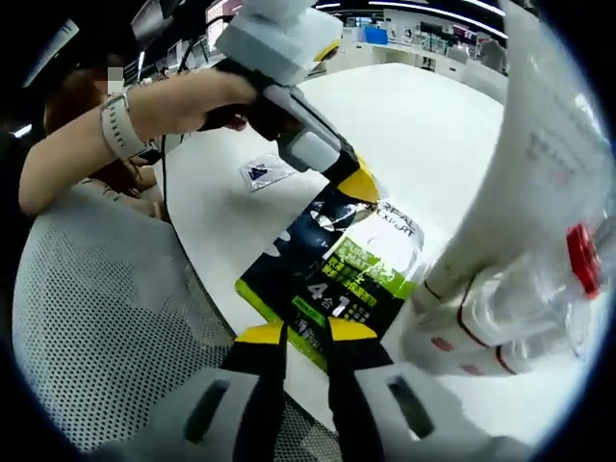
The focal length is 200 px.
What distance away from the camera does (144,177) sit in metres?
0.508

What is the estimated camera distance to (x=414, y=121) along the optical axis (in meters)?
0.287

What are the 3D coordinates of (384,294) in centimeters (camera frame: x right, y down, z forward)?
(5.9, 4.9, 14.0)

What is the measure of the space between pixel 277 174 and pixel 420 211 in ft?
0.549

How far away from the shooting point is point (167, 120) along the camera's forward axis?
4.12 inches

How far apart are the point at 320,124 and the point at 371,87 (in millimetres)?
446

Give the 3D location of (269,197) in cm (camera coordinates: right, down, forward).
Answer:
(-4.1, -3.5, 21.8)

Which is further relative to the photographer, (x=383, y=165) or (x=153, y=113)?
(x=383, y=165)

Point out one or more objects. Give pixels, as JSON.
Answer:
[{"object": "pale watch band", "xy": [116, 127]}, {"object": "small clear sachet", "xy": [264, 171]}, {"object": "white tube", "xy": [520, 221]}]

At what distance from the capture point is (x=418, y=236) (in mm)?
163

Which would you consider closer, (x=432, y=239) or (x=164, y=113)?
(x=164, y=113)

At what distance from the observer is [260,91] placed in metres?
0.099

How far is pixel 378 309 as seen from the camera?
13.5 cm

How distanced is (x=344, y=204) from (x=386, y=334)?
12.1 cm

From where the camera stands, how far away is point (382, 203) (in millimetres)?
187

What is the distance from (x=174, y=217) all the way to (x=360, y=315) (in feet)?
0.802

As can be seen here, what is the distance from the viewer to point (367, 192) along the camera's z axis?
0.157m

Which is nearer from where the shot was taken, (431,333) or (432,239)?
(431,333)
